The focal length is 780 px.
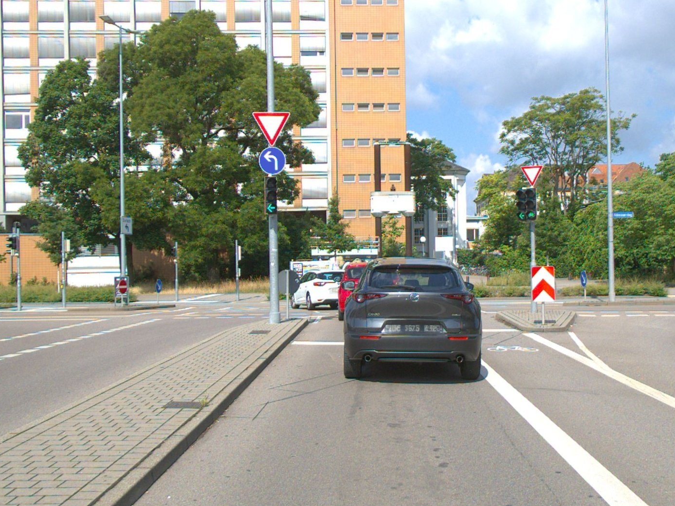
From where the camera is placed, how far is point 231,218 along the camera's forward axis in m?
56.7

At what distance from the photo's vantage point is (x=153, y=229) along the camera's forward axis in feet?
182

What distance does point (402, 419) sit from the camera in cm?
754

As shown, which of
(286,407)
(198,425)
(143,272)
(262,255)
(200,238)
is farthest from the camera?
(143,272)

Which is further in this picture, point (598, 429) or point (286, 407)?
point (286, 407)

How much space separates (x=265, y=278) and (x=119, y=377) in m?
53.3

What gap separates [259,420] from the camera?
7.47 m

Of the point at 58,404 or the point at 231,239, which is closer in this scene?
the point at 58,404

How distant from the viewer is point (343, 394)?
8.84 meters

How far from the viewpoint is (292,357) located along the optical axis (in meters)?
12.3

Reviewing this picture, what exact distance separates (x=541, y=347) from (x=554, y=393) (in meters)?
4.78

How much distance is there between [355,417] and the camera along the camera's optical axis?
7604 mm

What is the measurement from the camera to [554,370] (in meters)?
10.8

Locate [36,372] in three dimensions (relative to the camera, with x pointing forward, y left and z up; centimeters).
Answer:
(1148, 430, -163)

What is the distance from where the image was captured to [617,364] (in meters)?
11.5

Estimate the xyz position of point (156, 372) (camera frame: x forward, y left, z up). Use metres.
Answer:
(9.94, 2.26, -1.42)

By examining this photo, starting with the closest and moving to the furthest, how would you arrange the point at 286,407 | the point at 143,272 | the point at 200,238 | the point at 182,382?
the point at 286,407
the point at 182,382
the point at 200,238
the point at 143,272

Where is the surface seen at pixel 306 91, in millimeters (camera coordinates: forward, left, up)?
(65452, 2617, 12837)

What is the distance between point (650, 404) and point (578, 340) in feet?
21.3

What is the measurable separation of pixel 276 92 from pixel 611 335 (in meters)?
47.4

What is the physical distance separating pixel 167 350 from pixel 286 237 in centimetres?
4449

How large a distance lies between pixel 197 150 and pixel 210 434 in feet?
196

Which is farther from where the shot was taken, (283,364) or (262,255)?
(262,255)
